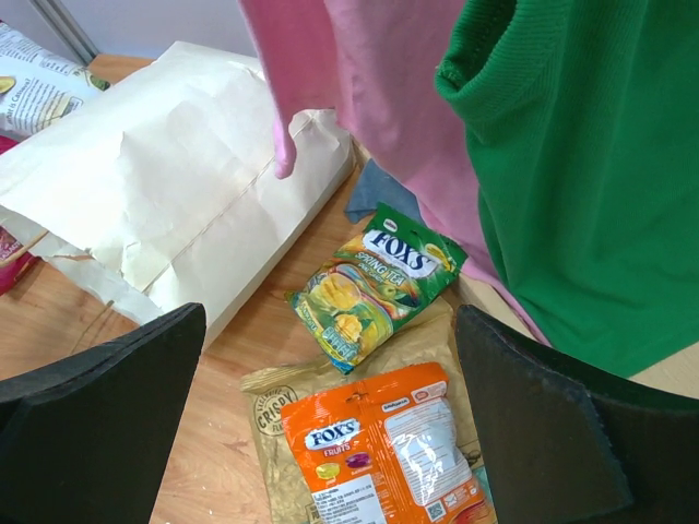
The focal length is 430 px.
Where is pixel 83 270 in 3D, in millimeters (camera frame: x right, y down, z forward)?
(-309, 13, 495)

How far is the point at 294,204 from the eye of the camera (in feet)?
1.38

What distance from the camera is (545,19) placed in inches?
5.22

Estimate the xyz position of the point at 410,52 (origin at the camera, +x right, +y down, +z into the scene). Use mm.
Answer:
(40, -129, 264)

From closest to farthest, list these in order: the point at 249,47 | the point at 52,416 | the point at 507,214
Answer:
the point at 52,416
the point at 507,214
the point at 249,47

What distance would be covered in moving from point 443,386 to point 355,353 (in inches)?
3.00

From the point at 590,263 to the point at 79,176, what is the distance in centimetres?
42.1

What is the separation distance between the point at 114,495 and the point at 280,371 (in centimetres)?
30.7

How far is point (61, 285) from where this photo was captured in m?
0.53

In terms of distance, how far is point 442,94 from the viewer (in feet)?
0.52

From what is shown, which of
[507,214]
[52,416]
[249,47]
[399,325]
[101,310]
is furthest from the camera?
[249,47]

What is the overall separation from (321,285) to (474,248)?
14.7cm

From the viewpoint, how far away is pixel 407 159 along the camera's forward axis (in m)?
0.34

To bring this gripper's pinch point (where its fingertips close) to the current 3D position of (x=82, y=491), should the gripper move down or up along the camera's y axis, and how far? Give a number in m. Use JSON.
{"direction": "down", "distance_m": 0.026}

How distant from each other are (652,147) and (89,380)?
1.035 feet

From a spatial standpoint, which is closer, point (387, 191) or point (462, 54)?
point (462, 54)

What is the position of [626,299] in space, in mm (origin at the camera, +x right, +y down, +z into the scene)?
(237, 34, 357)

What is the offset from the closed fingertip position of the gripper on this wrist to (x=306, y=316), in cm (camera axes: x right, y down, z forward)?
(-3.1, 3.3, 24.7)

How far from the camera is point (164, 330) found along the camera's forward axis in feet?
0.39

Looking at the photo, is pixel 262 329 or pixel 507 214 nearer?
pixel 507 214

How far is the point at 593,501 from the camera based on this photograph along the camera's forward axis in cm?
7.0

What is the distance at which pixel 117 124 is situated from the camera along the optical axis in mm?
394

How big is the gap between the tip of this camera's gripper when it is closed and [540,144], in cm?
12.8

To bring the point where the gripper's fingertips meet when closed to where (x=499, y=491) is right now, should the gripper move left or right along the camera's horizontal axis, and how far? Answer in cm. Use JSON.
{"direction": "right", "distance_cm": 4.6}

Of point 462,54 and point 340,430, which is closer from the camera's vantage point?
point 462,54

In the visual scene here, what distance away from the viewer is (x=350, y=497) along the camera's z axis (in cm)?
30.2

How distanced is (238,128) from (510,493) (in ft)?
1.31
